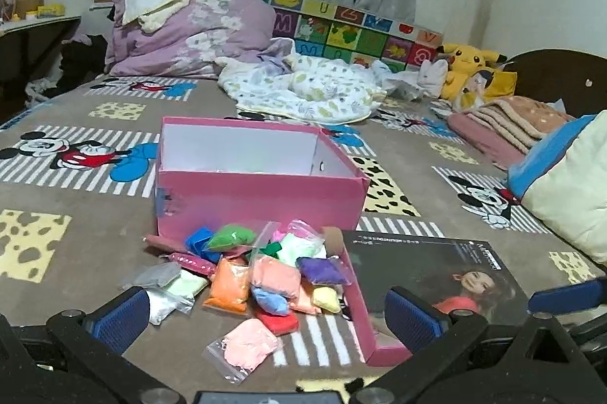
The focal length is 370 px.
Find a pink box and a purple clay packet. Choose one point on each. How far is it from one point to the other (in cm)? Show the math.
Pink box: at (239, 174), depth ≈ 44.0 cm
Purple clay packet: at (315, 269), depth ≈ 41.3 cm
Difference in the image plane ≈ 14.1 cm
Depth difference = 44.0 - 41.3 = 2.7 cm
Straight-line distance = √(difference in the image plane² + depth difference²) = √(14.1² + 2.7²) = 14.4 cm
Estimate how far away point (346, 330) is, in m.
0.391
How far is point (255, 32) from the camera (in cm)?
146.3
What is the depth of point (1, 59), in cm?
166.8
